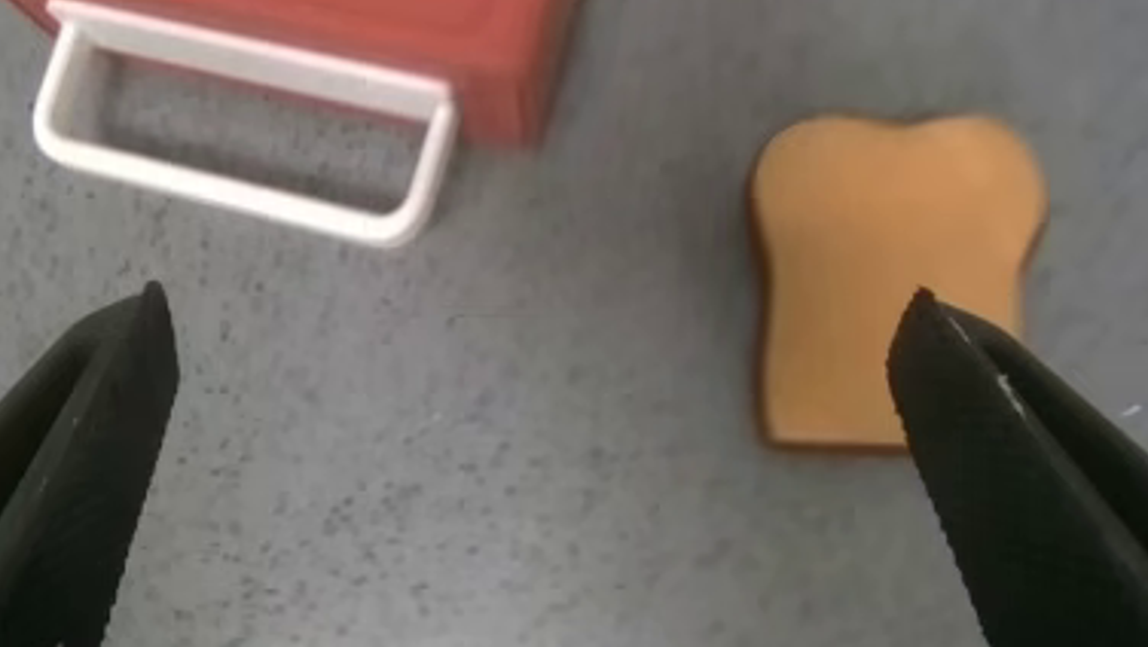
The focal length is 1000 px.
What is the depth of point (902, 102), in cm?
36.2
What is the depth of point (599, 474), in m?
0.356
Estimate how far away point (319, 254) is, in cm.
38.0
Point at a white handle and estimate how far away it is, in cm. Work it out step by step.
Position in the image: (337, 80)
Endpoints: (44, 82), (444, 171)
Size in pixels = sqrt((444 - 44)^2 + (171 - 82)^2) = 410 px
Physical size: about 14.9 cm
Depth = focal length * physical size / size in pixels = 1000 * 14.9 / 410 = 36.3 cm
